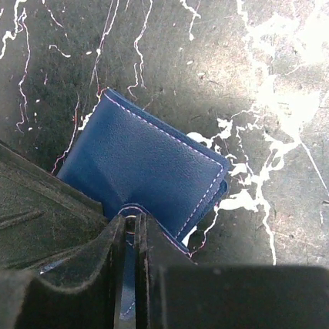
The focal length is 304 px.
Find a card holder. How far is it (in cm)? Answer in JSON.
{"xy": [147, 162], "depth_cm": 14.6}
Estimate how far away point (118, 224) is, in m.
0.131
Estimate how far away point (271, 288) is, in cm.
3.6
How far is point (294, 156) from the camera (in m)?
0.146
